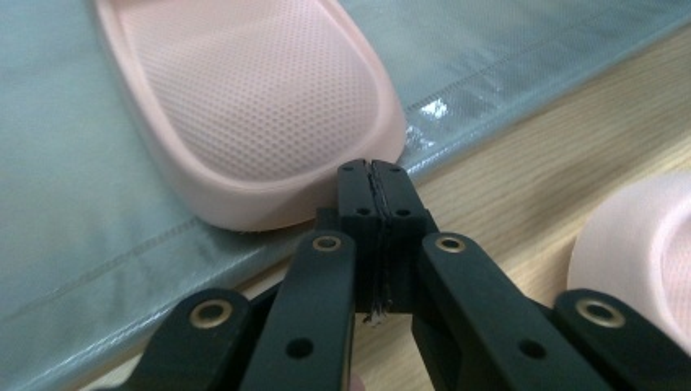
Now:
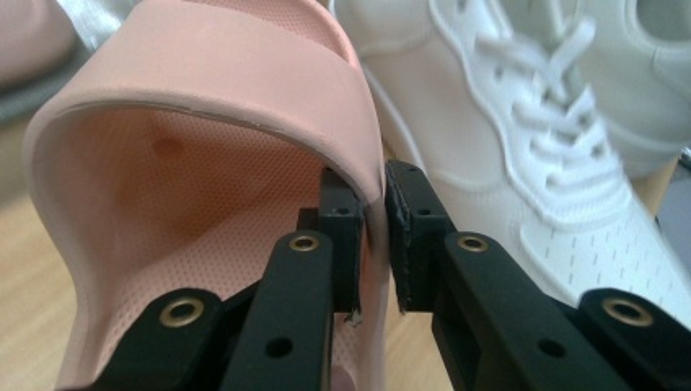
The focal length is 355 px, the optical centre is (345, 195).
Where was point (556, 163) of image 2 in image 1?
out of view
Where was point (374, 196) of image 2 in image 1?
moved
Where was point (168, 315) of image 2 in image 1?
on the gripper
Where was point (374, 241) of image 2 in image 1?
moved
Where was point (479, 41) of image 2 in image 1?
out of view
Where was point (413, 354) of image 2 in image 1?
out of view
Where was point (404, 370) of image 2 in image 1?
out of view
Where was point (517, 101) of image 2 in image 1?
out of view
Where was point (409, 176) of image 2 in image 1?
on the gripper
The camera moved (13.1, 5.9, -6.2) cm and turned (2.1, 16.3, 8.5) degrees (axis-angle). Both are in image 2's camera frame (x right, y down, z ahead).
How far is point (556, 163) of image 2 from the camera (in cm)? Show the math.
Match in image 1: out of view, so can't triangulate
Estimated depth ≈ 13.9 cm
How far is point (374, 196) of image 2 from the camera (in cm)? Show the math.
Match in image 1: it moved, so can't triangulate
Estimated depth ≈ 9.3 cm
